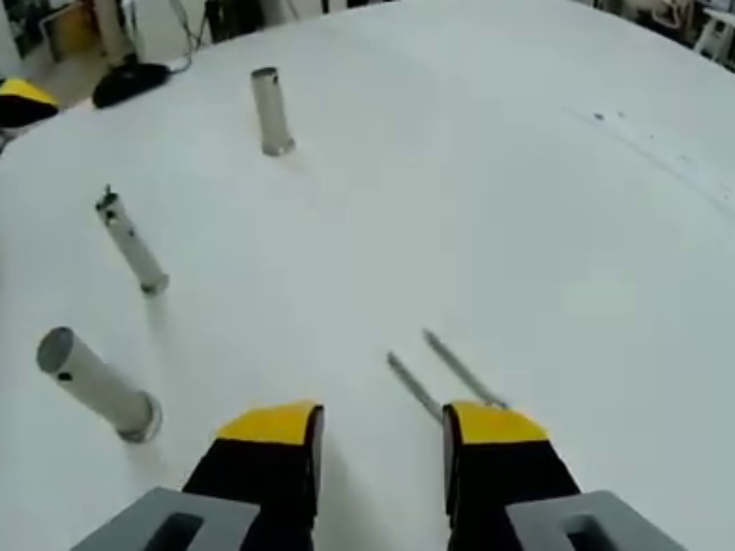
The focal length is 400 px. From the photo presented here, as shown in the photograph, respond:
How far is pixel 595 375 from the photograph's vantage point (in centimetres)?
15.7

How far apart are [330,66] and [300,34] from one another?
0.160 meters

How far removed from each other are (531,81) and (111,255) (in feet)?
1.350

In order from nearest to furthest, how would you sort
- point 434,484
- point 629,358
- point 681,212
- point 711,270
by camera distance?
point 434,484 < point 629,358 < point 711,270 < point 681,212

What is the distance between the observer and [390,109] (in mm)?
316

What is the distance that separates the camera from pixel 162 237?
22.9 cm

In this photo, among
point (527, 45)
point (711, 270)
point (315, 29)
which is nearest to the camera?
point (711, 270)

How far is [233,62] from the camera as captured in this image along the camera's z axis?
0.429m

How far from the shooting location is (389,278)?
0.201 meters

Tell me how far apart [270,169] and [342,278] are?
11.5 centimetres

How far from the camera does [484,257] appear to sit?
0.207m

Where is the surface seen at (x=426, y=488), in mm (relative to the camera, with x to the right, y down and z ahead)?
(22, 82, 135)

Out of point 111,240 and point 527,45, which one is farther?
point 527,45

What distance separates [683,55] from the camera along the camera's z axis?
49.3 centimetres

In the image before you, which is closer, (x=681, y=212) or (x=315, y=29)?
(x=681, y=212)

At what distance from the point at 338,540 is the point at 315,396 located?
0.062 m

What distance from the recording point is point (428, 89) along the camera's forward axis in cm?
34.3

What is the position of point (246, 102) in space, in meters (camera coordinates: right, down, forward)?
(-0.118, -0.165, 0.346)

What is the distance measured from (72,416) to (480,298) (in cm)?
21.6

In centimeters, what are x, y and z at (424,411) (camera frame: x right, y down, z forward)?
(2.3, 5.6, 15.6)

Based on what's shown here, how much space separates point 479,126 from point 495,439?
10.51 inches

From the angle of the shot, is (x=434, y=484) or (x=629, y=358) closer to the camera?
(x=434, y=484)

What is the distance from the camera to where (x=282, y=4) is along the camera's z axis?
1.663 meters
